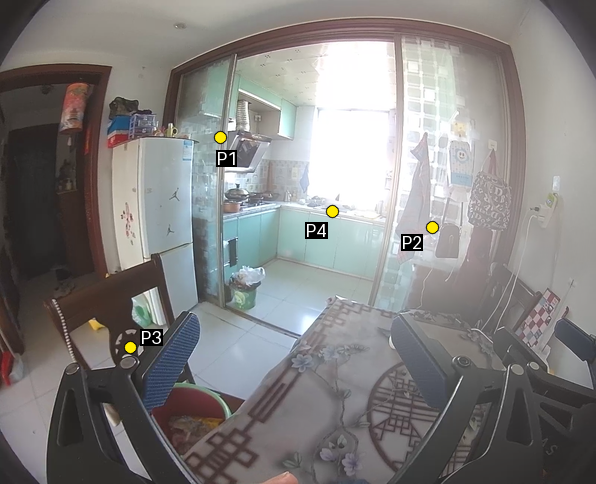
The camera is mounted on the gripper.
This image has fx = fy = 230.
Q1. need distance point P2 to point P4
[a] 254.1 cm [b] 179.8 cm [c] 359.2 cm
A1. b

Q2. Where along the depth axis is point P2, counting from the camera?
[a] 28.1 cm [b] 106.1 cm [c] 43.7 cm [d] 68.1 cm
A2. b

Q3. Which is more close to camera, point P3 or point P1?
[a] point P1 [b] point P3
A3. b

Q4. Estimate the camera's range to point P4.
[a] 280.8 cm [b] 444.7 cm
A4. a

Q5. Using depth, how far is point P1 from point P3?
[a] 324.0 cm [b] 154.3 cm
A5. b

